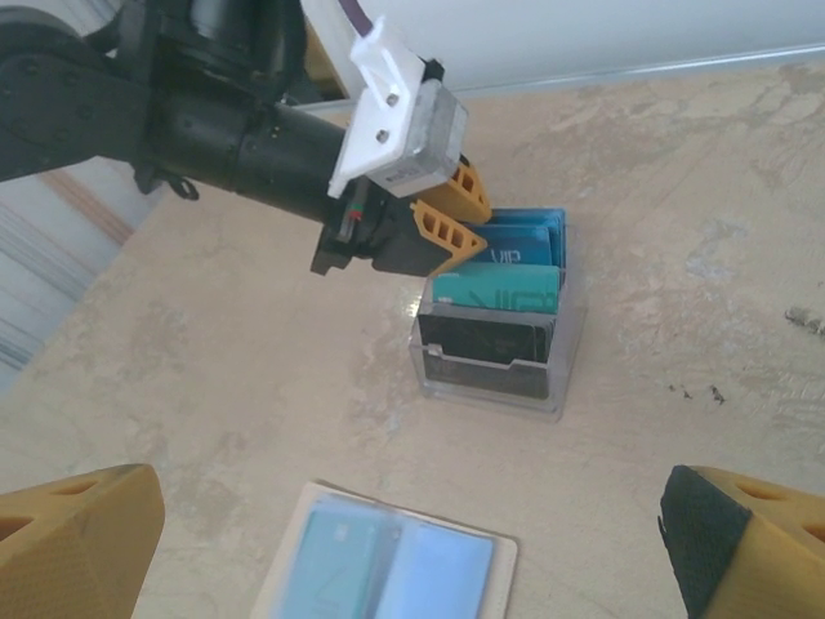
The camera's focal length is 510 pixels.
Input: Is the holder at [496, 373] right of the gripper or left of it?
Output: Right.
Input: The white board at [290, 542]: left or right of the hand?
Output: Left.
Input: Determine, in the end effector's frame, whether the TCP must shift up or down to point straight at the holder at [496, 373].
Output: Down.
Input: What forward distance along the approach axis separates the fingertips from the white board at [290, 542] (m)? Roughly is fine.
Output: Roughly 0.18 m.
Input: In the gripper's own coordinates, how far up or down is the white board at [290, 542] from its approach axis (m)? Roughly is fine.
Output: 0.24 m down.
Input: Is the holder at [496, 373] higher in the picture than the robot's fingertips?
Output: Yes.
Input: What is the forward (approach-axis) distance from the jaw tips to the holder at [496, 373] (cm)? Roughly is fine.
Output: Roughly 21 cm.
